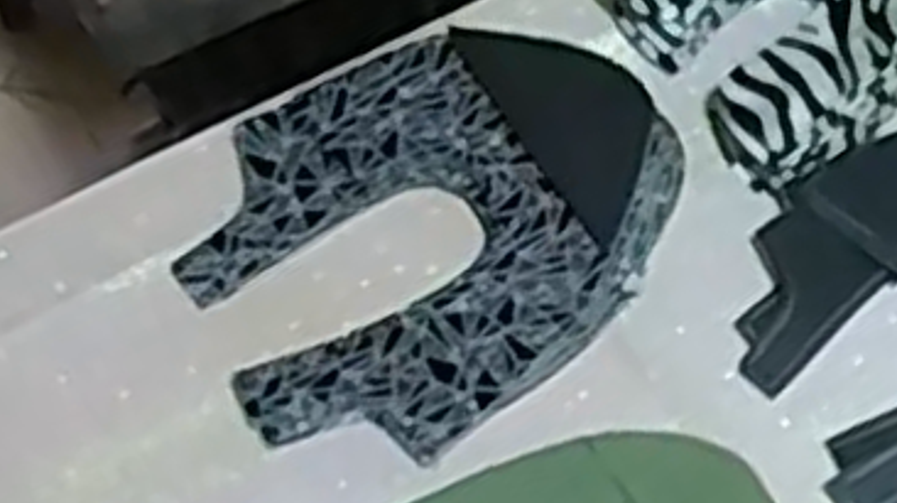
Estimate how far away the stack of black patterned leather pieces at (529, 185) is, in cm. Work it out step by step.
Edges: (234, 380), (684, 154)
Actual span ~ 24.9 cm
Apparent span = sqrt((684 - 234)**2 + (380 - 154)**2) = 504 px
Focal length ~ 1530 px
Distance from the camera = focal length * actual span / apparent span = 1530 * 24.9 / 504 = 75.6 cm
